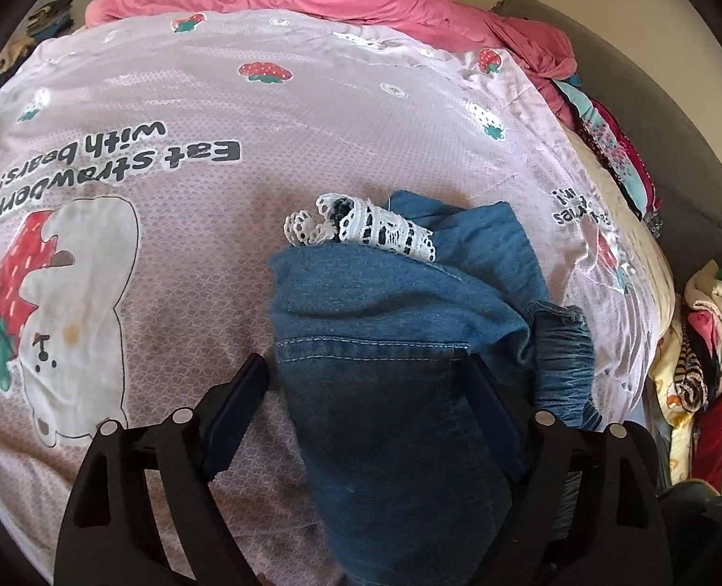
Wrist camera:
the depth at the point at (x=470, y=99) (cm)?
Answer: 35.0
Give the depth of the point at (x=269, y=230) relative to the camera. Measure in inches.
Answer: 5.8
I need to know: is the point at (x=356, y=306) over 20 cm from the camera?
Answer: No.
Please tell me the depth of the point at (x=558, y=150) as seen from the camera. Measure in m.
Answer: 0.397
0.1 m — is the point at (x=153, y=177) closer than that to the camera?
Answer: No.
